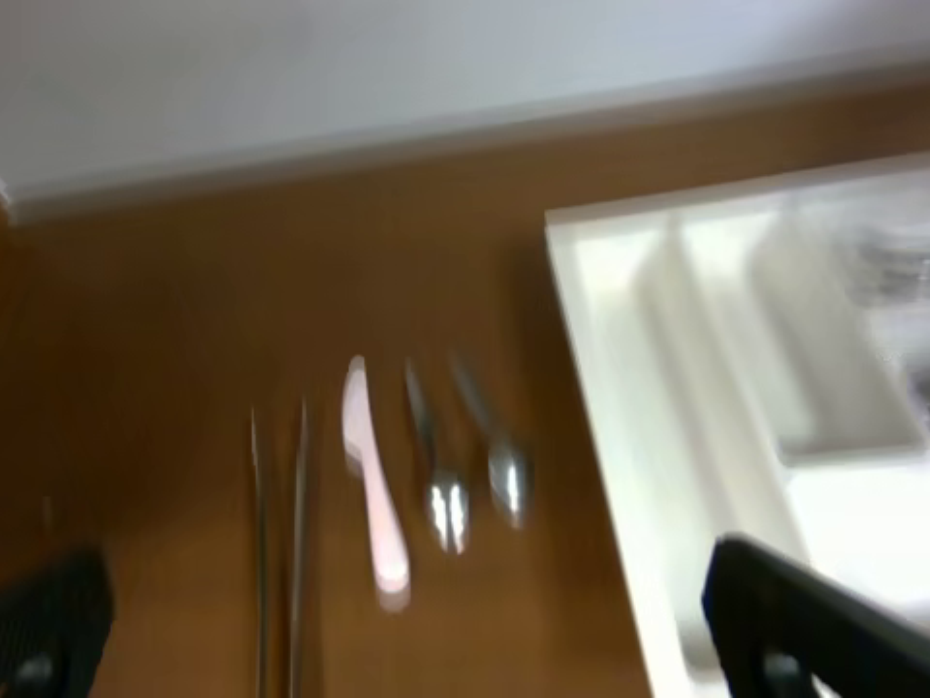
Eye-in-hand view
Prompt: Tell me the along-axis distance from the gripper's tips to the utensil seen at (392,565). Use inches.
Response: Roughly 8.8 in.

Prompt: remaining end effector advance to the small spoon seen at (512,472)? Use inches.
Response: Roughly 10.4 in.

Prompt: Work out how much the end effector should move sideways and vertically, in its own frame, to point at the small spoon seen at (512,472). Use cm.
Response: Right 6.5 cm, down 18.0 cm.

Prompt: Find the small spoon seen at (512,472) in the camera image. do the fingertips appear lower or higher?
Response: Lower.

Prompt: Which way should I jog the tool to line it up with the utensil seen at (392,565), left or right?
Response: Left.

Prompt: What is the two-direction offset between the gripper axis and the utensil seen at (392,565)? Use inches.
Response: Left 0.5 in, down 8.7 in.

